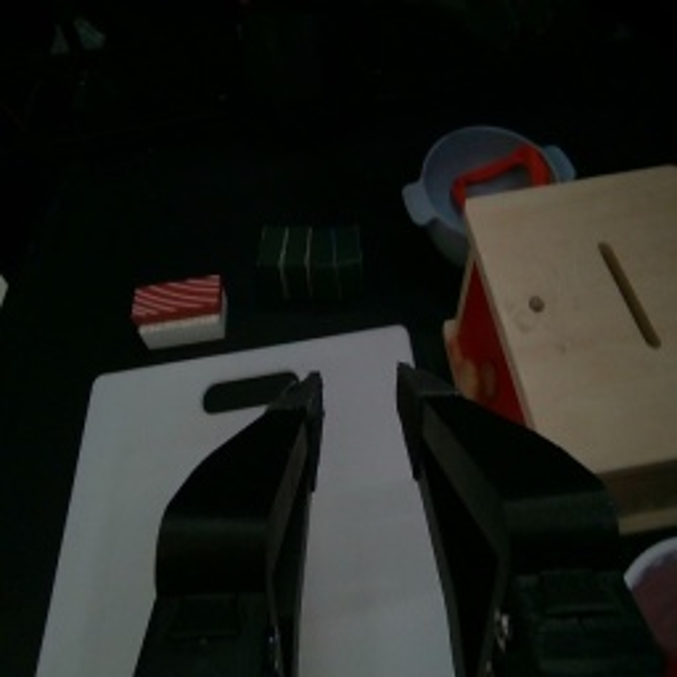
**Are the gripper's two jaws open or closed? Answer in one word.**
Open

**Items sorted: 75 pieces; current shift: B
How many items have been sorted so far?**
75 pieces

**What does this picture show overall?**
A dark gripper reaches over a white cutting board on a dark surface, with a wooden box, a light blue-grey container and small toy-like blocks around it.

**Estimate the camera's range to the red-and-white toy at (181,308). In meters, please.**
0.329 meters

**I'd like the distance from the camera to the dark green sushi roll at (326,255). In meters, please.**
0.344 meters

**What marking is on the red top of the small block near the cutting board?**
It has thin, pale diagonal stripes.

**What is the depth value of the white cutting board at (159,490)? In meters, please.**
0.287 meters

